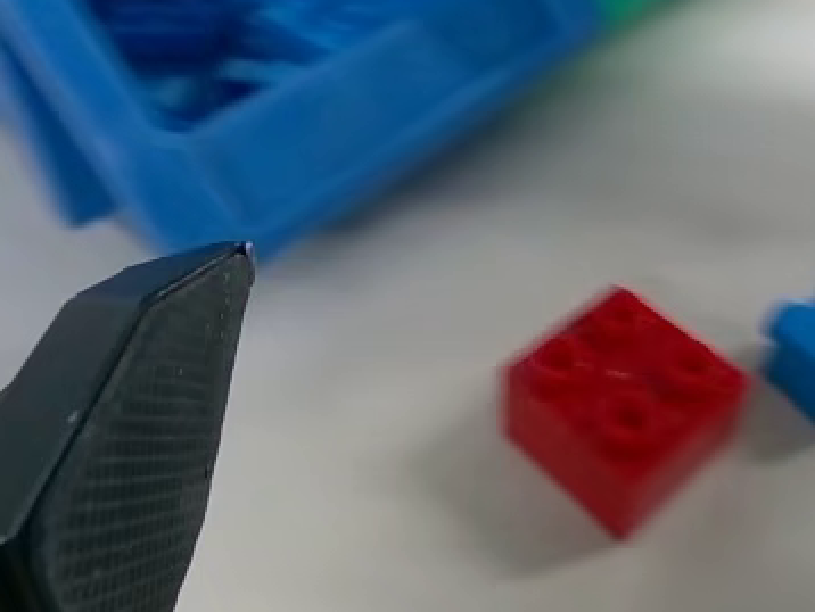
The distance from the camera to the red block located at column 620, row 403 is 15.1 cm.
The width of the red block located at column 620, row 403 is 3.3 cm.
